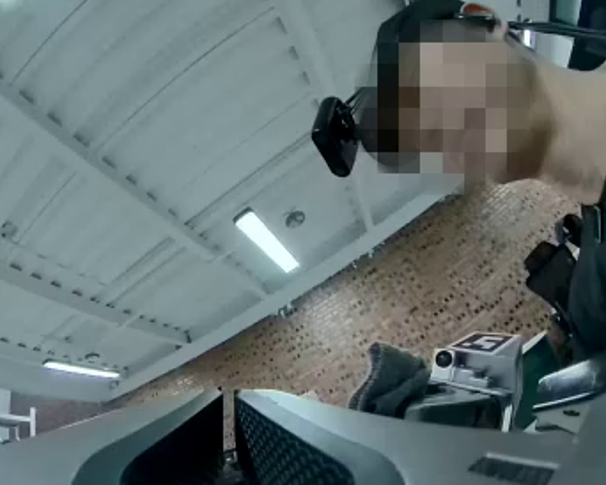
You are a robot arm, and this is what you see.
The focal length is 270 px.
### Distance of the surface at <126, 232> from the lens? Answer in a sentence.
The scene depth at the surface at <126, 232> is 2.20 m.

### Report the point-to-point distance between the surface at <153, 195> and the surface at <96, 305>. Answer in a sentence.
The actual distance between the surface at <153, 195> and the surface at <96, 305> is close to 1.76 m.

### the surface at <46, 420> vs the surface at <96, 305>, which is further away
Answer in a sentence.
Depth comparison of the surface at <46, 420> and the surface at <96, 305>: the farther is the surface at <46, 420>.

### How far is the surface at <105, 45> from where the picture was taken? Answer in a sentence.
From where the picture was taken, the surface at <105, 45> is about 1.17 m away.

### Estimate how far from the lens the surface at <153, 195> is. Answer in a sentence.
The surface at <153, 195> appears at a camera distance of 2.14 m.

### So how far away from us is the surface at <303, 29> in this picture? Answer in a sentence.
The distance between the lens and the surface at <303, 29> is 1.73 m.

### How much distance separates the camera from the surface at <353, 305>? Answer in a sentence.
The surface at <353, 305> lies at roughly 3.60 m from the camera.

